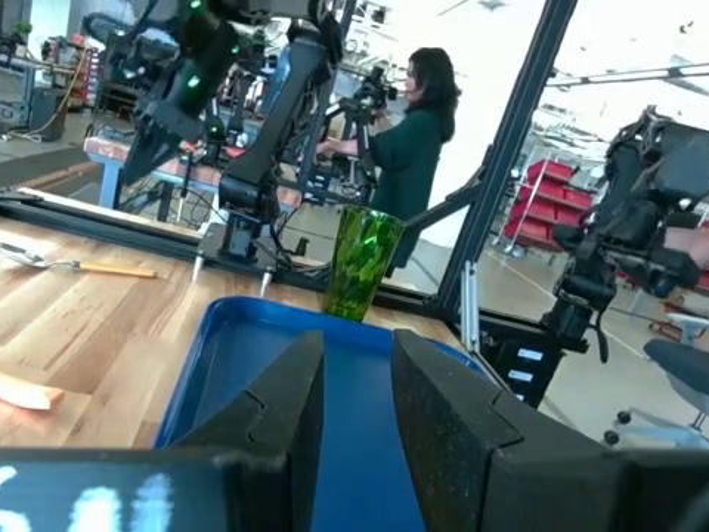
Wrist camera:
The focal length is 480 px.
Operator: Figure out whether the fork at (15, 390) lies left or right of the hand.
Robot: left
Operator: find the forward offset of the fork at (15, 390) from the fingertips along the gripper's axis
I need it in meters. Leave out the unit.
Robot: 0.207
